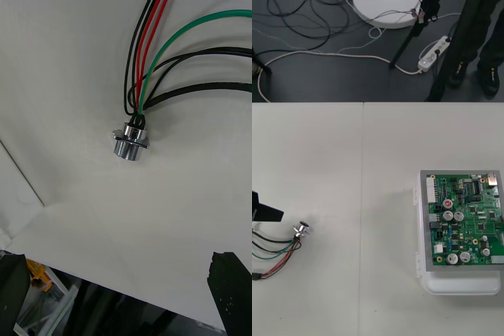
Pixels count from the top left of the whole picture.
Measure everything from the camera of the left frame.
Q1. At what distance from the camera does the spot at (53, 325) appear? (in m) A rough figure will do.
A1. 2.06 meters.

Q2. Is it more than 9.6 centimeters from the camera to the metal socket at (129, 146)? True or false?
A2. True.

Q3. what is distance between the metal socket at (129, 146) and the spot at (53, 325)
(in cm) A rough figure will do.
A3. 258 centimeters.

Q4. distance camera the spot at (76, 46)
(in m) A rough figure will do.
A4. 0.19 meters.

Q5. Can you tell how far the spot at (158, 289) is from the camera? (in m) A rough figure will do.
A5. 0.36 meters.

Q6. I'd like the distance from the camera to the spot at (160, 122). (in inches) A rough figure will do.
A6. 8 inches.

